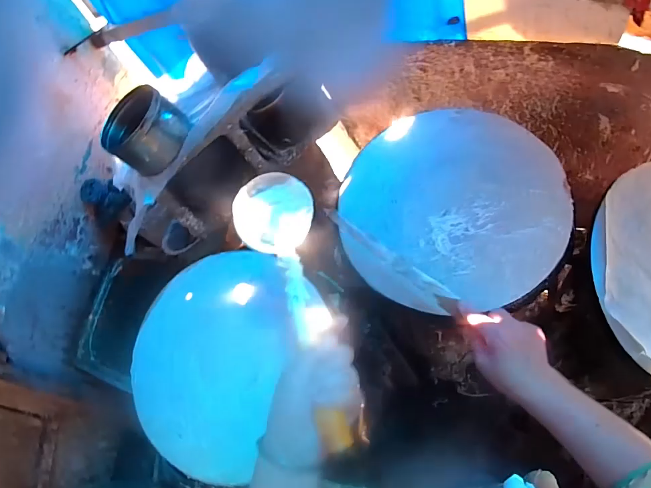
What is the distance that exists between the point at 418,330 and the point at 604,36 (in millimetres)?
769

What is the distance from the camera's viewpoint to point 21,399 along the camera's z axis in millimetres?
877

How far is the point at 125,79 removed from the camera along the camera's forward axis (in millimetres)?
1027

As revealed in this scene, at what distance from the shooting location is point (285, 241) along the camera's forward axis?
1.610 feet

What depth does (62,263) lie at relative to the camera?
919 mm

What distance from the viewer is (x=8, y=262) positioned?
759mm

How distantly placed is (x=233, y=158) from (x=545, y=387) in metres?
0.635

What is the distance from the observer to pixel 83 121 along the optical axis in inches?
36.24

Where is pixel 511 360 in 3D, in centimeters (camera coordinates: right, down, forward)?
(20.0, 12.7, 40.0)

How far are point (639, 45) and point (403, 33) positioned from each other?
1.539 feet

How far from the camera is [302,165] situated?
87.0cm

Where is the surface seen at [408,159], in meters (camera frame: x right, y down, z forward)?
(0.135, -0.139, 0.658)

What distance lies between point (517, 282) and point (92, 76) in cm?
109.7

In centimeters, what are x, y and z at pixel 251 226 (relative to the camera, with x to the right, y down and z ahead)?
(-9.1, -2.1, 50.1)

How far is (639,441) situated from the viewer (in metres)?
0.277

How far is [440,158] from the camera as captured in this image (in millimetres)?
640

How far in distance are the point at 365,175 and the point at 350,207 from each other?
0.064 meters

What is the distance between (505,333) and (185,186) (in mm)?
596
